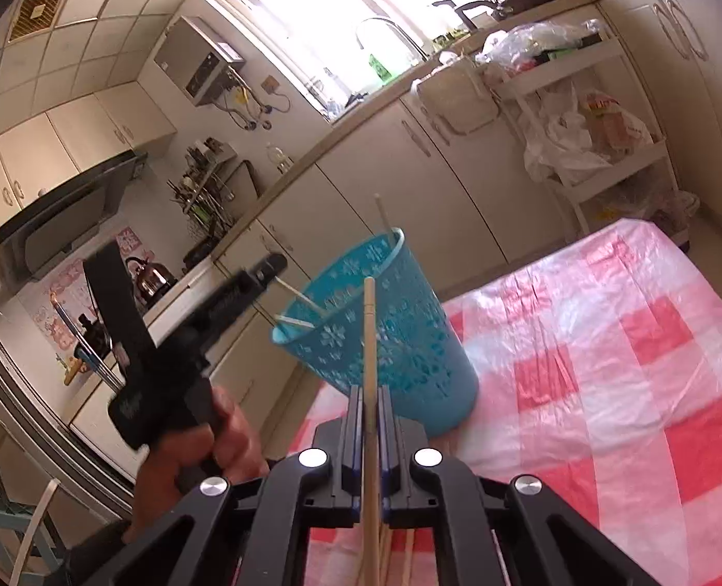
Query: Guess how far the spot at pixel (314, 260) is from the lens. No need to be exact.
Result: Around 1289 millimeters.
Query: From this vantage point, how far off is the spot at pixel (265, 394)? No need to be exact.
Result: 1380 millimeters from the camera.
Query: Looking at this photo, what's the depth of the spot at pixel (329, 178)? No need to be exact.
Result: 1061 millimeters, roughly.
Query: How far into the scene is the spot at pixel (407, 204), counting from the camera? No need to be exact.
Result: 1037 millimeters.
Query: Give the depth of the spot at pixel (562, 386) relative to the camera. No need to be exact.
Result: Depth: 209 millimeters.
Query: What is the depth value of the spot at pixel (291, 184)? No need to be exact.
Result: Estimated at 1115 millimeters.
